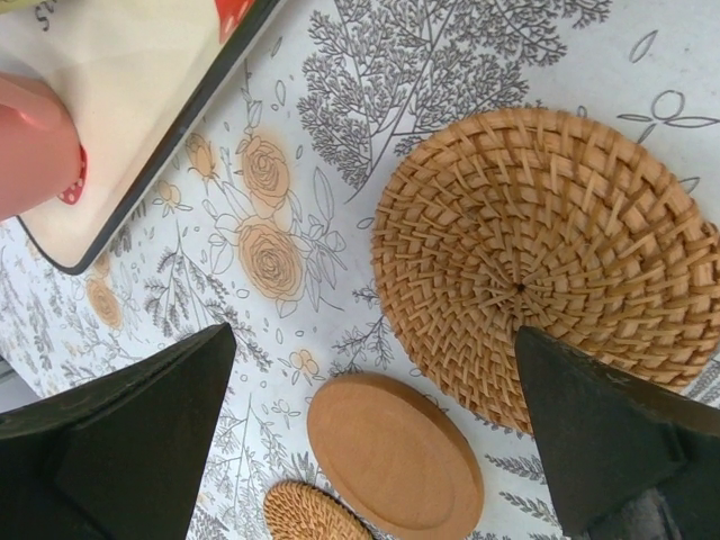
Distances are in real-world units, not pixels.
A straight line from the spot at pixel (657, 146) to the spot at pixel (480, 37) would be 0.054 meters long.
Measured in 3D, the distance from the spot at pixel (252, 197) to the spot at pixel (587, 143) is 0.137 meters.
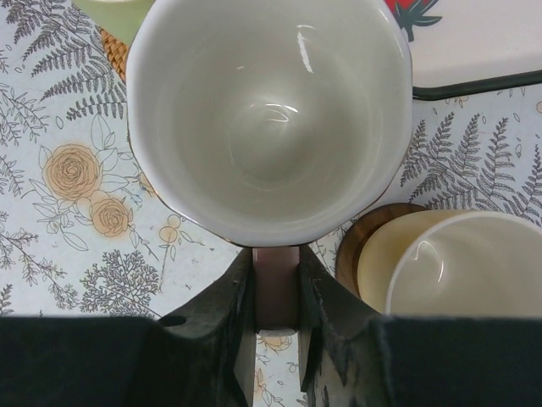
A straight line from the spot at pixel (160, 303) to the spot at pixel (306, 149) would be 0.174 meters long.
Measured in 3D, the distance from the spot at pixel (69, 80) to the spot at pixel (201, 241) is 0.145 meters.
